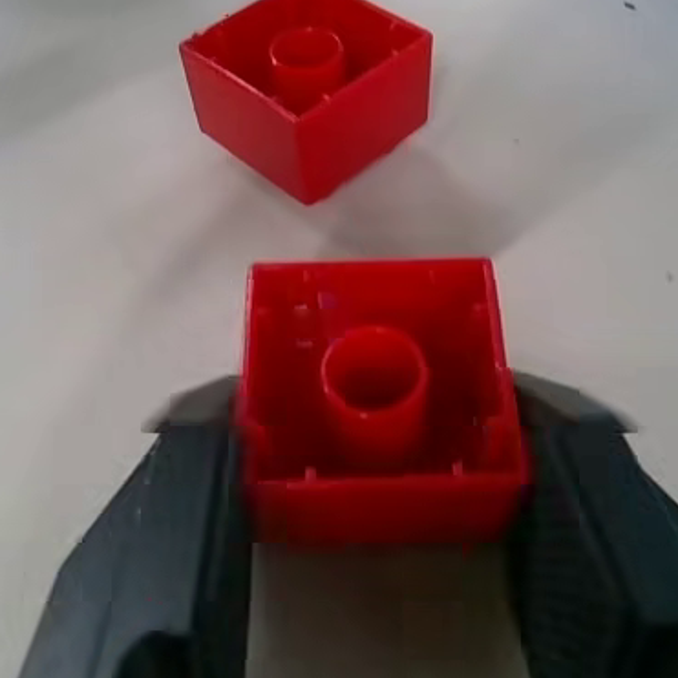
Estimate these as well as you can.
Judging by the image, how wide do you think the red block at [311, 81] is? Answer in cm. 3.8 cm
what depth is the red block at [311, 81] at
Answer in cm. 12.3 cm
